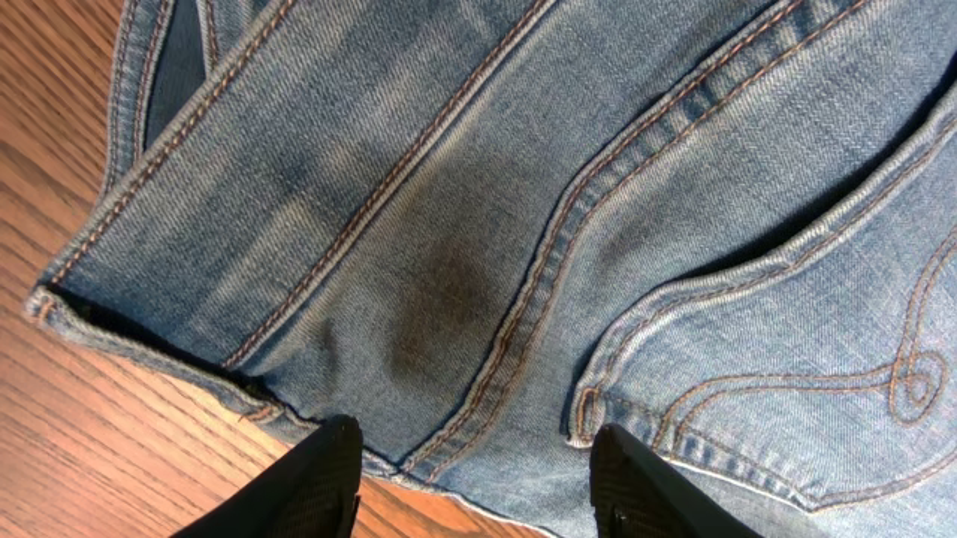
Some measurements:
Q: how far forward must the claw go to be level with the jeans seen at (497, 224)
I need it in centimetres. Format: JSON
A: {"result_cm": 5.8}
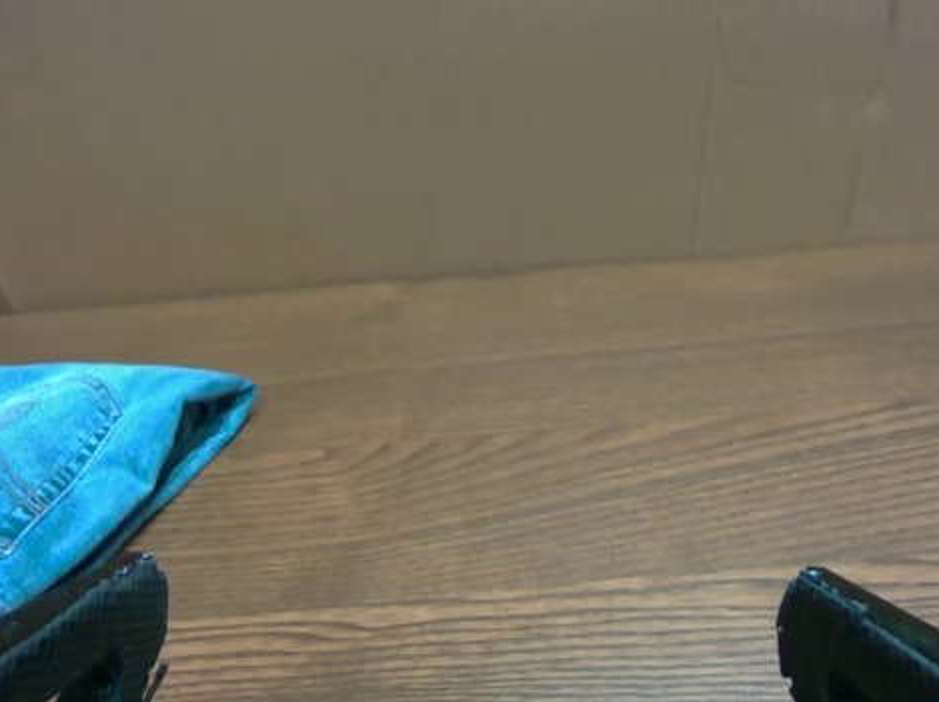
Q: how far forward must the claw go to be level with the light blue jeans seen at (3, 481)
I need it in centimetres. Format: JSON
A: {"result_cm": 19.2}
